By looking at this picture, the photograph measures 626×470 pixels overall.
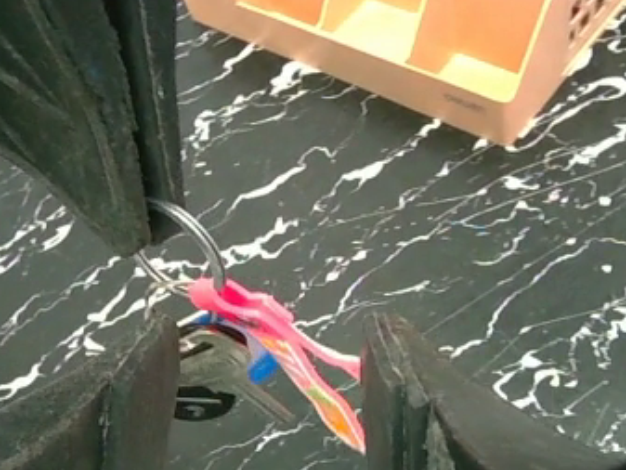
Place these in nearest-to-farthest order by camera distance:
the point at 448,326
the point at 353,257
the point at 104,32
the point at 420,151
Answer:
the point at 104,32, the point at 448,326, the point at 353,257, the point at 420,151

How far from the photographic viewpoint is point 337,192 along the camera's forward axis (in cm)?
50.1

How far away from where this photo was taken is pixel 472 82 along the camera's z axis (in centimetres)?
52.2

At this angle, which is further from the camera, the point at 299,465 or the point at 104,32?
the point at 299,465

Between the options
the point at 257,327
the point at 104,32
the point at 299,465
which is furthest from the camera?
the point at 299,465

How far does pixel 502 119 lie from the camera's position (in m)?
0.470

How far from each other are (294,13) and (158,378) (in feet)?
1.630

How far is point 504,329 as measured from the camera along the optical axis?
413 mm

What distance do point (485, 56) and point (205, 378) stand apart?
0.402 metres

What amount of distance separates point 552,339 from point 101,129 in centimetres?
32.4

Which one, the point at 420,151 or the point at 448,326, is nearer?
the point at 448,326

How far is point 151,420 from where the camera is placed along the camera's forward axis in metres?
0.119

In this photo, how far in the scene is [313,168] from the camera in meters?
0.518

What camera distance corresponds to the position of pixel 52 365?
0.474 m

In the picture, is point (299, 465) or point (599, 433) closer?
point (599, 433)

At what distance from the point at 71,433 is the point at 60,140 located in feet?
0.279

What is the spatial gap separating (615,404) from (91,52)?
0.335 meters

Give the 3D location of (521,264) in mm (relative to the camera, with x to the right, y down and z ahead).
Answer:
(123, 18, 434)

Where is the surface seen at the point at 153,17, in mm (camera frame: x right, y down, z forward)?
(-30, -41, 137)

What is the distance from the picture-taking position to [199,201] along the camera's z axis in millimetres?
527

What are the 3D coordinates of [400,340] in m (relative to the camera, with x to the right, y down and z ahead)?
(0.015, 0.018, 0.122)

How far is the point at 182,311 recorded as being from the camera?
47.5cm

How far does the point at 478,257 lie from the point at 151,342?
34.8cm
